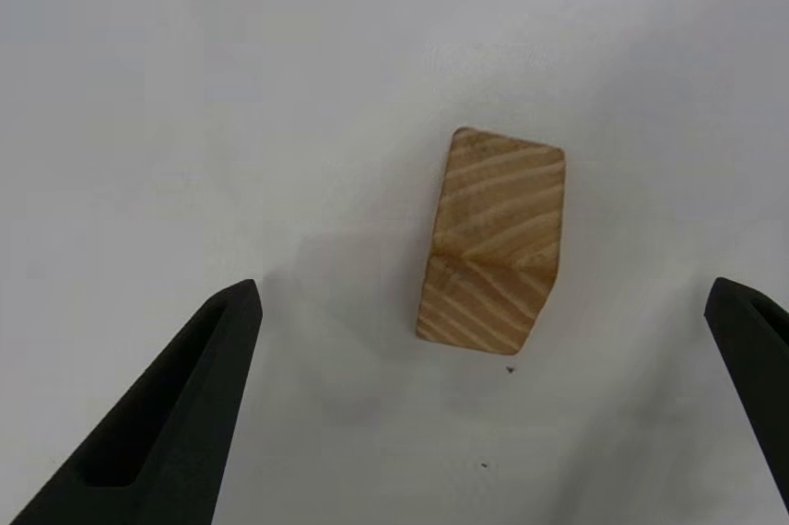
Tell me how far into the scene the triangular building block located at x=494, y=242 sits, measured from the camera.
That's 4.5 inches.
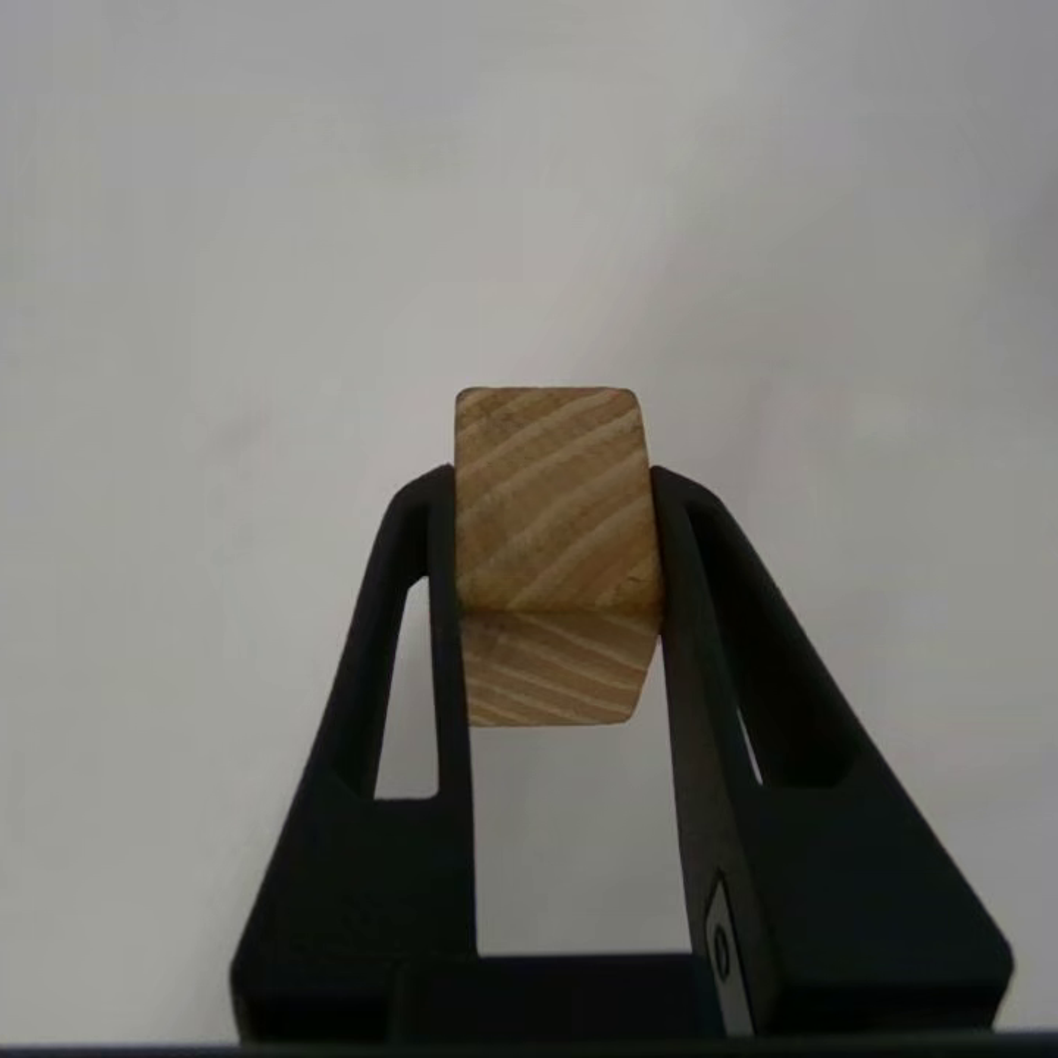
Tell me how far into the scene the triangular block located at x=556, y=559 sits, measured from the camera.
That's 4.7 inches.
